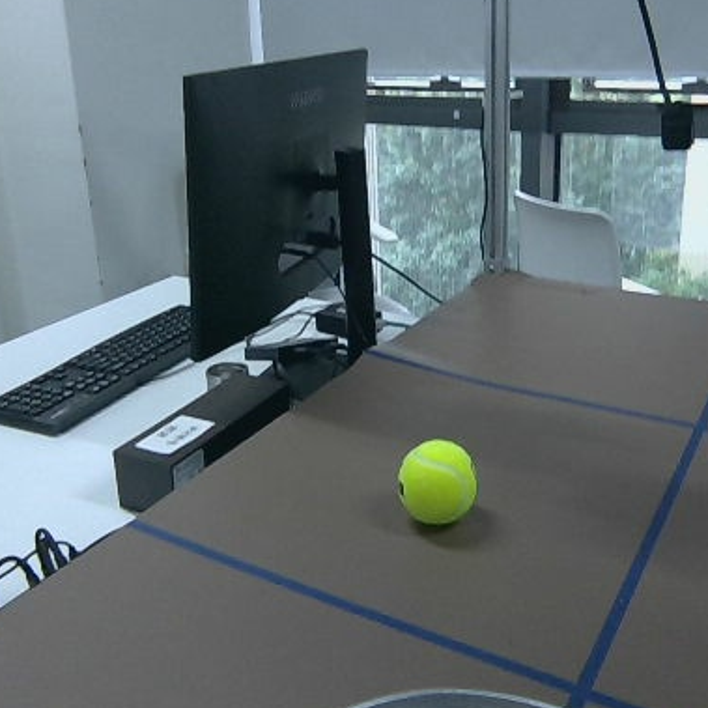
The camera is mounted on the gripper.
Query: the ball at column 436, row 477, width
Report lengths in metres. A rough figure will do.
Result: 0.06 m.
